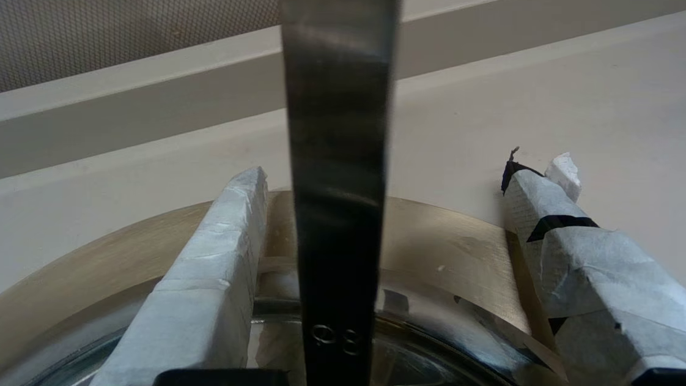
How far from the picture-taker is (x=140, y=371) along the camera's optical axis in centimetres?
6.2

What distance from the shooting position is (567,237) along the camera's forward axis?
0.284ft

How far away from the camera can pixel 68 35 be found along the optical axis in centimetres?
15.1

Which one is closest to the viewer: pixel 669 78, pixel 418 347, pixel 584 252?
pixel 584 252

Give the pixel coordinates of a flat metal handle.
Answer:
[337, 174]

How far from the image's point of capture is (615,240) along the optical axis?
83mm

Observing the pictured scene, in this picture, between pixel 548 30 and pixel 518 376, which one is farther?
pixel 548 30

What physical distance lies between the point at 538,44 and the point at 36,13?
0.191 m

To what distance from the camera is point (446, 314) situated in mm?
114

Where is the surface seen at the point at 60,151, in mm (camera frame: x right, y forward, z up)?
(-111, 158, 16)

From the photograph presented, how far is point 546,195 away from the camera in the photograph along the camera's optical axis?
0.102 metres

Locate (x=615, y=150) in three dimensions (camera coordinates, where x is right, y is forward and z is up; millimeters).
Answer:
(98, 137, 15)

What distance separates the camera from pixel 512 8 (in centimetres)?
14.5

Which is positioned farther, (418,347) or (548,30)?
(548,30)

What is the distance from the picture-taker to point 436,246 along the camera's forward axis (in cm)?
12.5

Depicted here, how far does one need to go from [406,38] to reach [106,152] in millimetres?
129

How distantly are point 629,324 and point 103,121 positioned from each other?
0.170 metres

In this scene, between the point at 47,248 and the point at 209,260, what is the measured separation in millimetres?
103
